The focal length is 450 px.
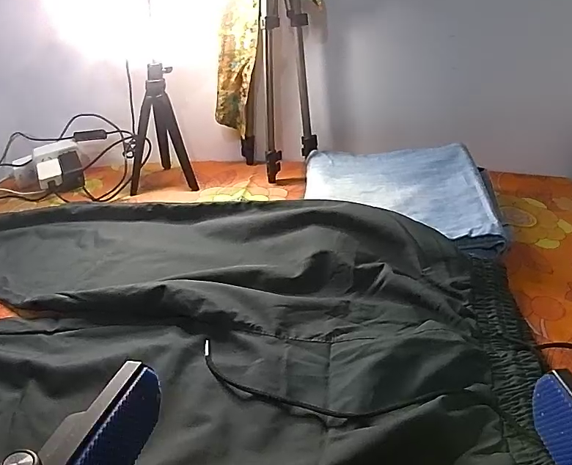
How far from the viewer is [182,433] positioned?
32.6 centimetres

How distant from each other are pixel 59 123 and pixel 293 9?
0.506m

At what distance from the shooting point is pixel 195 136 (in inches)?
30.95

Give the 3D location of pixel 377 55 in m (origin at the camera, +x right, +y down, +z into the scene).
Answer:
(0.142, -0.289, 0.681)

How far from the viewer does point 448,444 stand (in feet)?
0.975

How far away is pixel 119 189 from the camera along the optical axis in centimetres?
73.3

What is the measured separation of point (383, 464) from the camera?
28.6 cm

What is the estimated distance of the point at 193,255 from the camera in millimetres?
544

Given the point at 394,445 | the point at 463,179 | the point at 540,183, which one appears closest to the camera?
the point at 394,445

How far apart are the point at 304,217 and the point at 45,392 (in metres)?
0.351

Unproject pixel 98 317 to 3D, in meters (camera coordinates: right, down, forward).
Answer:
(-0.202, 0.088, 0.448)

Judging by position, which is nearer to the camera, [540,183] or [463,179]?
[463,179]

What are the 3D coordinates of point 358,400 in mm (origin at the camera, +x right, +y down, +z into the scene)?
(56, 135, 340)

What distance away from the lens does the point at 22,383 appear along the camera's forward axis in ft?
1.218

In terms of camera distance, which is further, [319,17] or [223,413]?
[319,17]

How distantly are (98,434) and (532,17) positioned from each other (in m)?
0.786

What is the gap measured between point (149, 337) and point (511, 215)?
0.525m

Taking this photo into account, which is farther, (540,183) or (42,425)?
(540,183)

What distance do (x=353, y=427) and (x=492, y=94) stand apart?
603 millimetres

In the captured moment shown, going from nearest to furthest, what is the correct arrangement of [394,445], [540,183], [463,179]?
[394,445] < [463,179] < [540,183]

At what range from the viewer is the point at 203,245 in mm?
566

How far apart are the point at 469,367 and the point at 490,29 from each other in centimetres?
55.6

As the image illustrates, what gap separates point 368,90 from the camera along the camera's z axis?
71.2 centimetres
